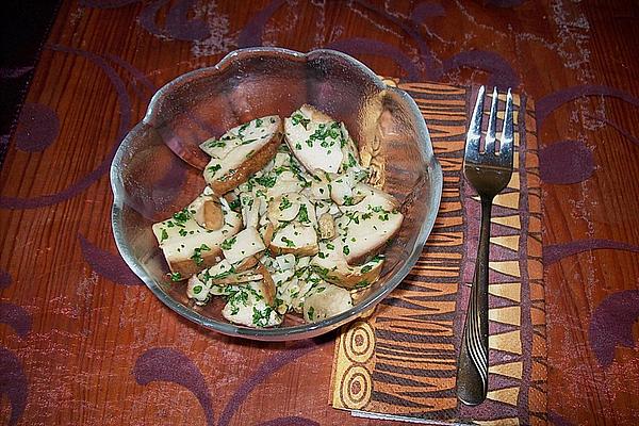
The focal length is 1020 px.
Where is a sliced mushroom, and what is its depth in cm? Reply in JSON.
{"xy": [193, 241], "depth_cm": 47.2}
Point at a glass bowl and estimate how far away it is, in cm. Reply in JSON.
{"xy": [251, 96], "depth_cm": 53.3}
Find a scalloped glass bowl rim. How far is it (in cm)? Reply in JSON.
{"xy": [301, 328], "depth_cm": 43.6}
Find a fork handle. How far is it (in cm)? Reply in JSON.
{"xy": [476, 325], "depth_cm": 47.8}
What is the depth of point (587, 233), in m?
0.53
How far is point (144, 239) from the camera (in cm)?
48.0
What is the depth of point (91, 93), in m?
0.58
